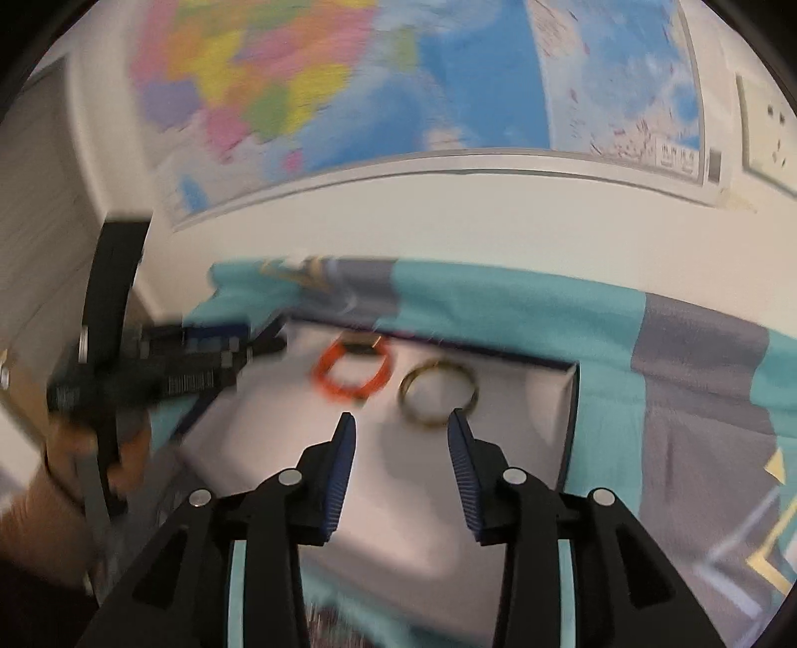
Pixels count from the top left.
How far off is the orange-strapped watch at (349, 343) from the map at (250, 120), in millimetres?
About 311 millimeters apart.
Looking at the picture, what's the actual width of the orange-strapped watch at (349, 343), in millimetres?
69 millimeters or so.
